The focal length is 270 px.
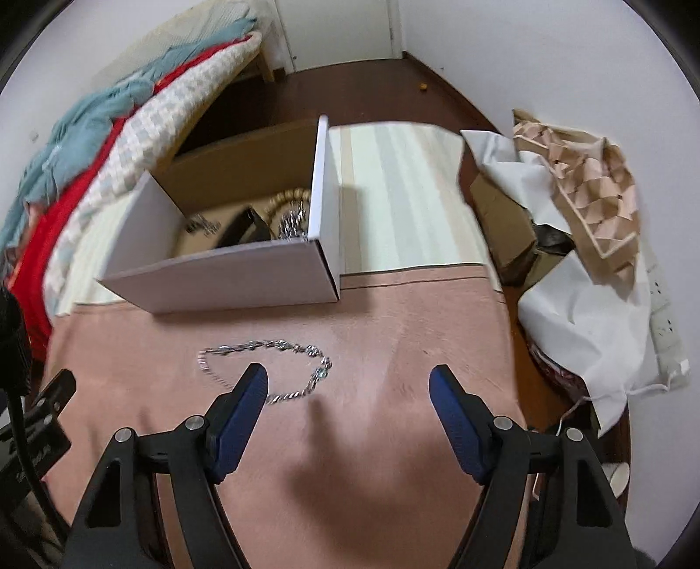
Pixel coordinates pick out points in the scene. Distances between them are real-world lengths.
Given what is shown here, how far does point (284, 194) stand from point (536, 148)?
68.8 cm

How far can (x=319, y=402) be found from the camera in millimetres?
157

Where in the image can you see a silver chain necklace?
[267,368]

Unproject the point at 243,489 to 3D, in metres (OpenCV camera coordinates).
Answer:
(-0.069, 0.127, 0.135)

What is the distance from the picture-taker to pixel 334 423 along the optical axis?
0.150m

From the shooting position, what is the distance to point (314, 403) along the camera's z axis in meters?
0.157

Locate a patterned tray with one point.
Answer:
(586,193)

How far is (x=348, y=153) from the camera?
0.254 meters

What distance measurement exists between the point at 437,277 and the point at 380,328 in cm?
5.5

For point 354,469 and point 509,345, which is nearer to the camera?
point 354,469

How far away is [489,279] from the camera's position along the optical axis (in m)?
0.178

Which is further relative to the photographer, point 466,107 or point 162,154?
point 466,107

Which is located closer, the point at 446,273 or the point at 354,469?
the point at 354,469

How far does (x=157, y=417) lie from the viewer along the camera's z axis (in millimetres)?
160

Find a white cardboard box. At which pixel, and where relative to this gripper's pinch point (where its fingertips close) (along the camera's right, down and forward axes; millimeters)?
(228, 280), offset (-73, -46, 21)

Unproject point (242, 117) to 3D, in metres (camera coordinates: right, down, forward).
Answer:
(-0.634, -1.073, 1.259)

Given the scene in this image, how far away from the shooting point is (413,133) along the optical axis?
26.2cm

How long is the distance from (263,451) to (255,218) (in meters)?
0.166

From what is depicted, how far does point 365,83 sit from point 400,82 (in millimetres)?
213

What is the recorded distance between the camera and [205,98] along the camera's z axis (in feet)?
2.096

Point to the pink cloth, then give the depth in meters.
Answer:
[371,333], 0.172 meters
